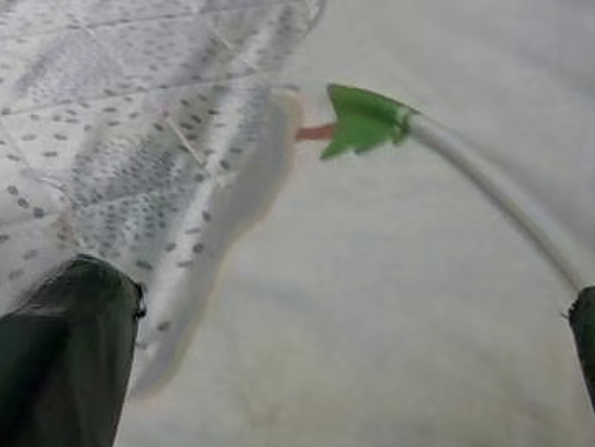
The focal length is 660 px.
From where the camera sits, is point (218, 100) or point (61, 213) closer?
point (61, 213)

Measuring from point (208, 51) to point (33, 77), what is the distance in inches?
5.32

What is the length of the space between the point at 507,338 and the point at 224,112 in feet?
1.129

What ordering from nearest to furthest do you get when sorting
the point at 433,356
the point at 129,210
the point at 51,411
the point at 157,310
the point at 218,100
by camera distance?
the point at 51,411 < the point at 433,356 < the point at 157,310 < the point at 129,210 < the point at 218,100

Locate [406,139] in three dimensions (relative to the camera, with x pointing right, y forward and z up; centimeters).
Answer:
(3.6, 22.1, 2.7)

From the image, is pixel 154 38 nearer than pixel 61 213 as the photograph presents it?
No

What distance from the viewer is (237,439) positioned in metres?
0.186

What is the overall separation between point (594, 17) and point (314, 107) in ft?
0.345

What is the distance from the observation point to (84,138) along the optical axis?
1.405ft

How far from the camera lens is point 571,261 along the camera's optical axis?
0.175m

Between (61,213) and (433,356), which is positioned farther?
(61,213)

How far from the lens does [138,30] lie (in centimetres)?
55.1

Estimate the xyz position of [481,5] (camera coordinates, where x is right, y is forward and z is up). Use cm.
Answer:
(7.2, 26.4, 8.4)

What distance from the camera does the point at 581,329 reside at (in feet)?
0.332

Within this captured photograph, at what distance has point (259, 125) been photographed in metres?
0.472

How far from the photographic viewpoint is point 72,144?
0.422 metres

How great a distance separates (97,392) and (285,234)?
0.136m

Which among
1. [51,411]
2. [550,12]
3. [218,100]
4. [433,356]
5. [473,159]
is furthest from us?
[218,100]

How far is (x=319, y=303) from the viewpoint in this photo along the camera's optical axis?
19.4 cm

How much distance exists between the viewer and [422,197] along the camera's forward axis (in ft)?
0.666

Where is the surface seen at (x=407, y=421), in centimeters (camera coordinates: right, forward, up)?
(2.9, 16.9, -5.1)

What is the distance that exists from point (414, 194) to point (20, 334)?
0.151 m

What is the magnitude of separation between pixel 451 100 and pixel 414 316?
3.24 inches
